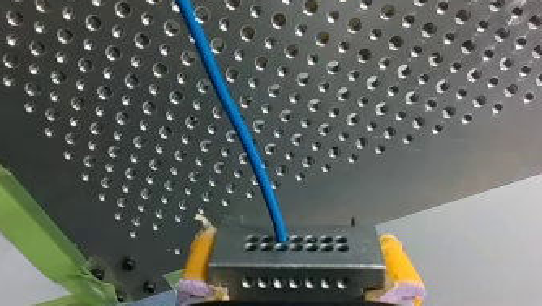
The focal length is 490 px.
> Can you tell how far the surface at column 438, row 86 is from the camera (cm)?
31.9 cm
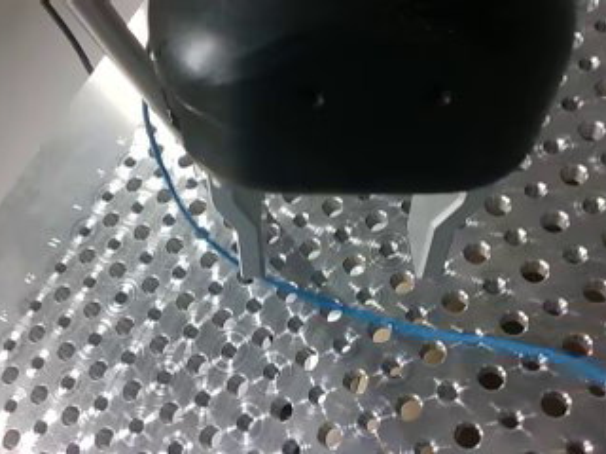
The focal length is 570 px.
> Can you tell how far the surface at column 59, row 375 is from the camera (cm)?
23.9 cm
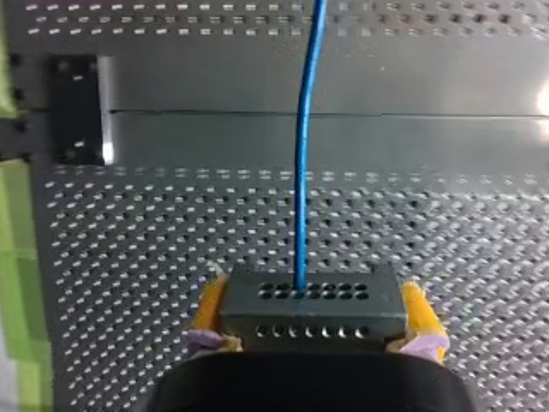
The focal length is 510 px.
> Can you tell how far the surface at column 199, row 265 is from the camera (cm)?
51.6 cm
